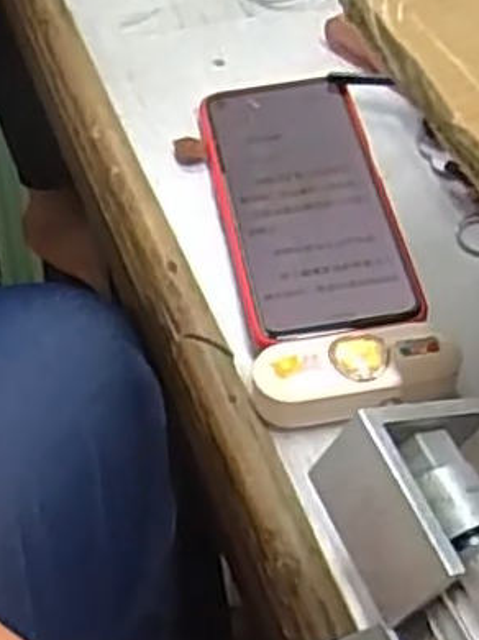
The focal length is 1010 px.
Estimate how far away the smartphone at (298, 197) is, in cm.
47.2
